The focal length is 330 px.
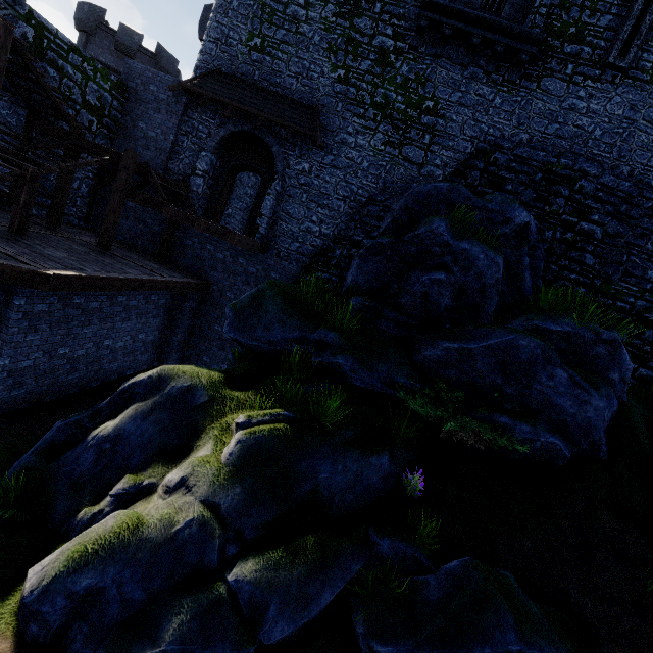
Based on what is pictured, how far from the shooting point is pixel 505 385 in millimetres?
7316

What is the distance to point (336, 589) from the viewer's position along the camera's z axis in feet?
16.8

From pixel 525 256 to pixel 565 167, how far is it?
13.3 feet

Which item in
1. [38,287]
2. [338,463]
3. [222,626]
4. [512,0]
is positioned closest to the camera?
[222,626]

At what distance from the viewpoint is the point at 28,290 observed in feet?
24.0

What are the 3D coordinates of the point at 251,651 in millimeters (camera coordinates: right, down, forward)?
(-1020, 4421, 4441)

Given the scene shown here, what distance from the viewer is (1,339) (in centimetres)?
736

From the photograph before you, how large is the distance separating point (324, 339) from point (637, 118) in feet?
42.9

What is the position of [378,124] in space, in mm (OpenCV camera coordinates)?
(1923, -7522, 12188)

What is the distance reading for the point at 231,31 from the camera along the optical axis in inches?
497

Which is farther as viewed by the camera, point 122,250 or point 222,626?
point 122,250

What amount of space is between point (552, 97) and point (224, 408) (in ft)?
47.5

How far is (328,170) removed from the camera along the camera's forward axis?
12633 millimetres

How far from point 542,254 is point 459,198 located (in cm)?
324

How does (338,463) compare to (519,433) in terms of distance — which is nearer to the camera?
(338,463)

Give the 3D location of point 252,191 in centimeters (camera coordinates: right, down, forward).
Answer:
(-412, -754, 1820)

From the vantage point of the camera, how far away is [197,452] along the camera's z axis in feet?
19.6

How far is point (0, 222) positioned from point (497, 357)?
13.5 m

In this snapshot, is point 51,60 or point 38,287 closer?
point 38,287

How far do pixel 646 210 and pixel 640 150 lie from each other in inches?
82.3

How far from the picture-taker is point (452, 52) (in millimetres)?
11570

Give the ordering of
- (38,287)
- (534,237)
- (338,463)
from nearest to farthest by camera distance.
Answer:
(338,463), (38,287), (534,237)

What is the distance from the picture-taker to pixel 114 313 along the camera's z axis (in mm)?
10133
